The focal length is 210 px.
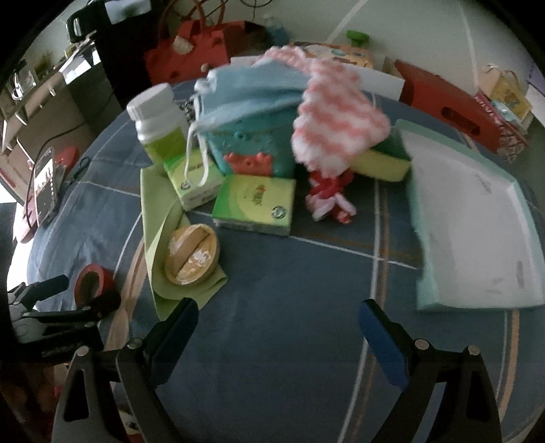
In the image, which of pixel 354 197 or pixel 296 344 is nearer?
pixel 296 344

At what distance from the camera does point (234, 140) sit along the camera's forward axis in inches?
5.90

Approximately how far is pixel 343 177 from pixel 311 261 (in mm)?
78

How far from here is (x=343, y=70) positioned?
4.79 inches

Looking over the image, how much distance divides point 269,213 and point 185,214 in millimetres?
88

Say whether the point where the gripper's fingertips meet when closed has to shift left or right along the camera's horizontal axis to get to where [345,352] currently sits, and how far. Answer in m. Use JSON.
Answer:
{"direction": "right", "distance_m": 0.051}

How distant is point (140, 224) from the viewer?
19.6cm

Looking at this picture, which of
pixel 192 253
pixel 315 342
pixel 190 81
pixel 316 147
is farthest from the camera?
pixel 190 81

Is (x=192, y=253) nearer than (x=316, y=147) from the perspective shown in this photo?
No

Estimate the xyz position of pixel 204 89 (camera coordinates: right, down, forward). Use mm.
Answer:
(-56, -118, 126)

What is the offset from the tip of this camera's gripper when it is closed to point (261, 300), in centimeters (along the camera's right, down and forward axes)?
(-1.2, 1.0, 2.8)

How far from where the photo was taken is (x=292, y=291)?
0.159 m

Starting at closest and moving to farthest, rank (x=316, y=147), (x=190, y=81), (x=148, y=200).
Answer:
(x=316, y=147) < (x=148, y=200) < (x=190, y=81)

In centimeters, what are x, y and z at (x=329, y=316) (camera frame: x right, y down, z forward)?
(4.1, 5.8, 14.9)

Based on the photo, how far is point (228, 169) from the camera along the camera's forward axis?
0.182 metres

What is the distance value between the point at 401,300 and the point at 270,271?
114 mm

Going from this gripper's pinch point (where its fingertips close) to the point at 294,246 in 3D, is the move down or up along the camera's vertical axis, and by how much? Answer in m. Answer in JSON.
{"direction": "up", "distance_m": 0.031}

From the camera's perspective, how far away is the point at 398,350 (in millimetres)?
62

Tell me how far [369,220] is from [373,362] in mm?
125

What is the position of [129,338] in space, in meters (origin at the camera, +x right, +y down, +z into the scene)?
(-0.134, 0.089, 0.142)

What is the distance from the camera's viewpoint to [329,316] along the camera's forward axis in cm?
14.9

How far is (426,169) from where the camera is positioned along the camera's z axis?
0.689 ft

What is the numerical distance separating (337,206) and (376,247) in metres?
0.051

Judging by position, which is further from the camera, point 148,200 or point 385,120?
point 148,200

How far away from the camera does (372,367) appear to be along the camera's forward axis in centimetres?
12.8

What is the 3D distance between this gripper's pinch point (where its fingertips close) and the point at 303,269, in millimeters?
45

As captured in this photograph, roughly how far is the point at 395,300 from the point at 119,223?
0.300m
